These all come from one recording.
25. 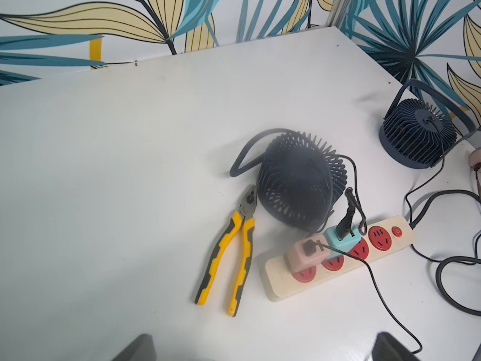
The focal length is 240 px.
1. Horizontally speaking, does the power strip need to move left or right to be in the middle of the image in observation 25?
left
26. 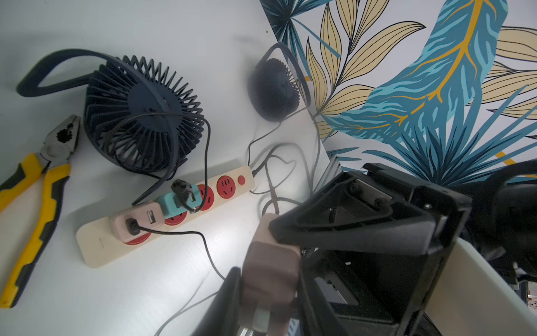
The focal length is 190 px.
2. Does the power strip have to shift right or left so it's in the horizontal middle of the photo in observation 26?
right
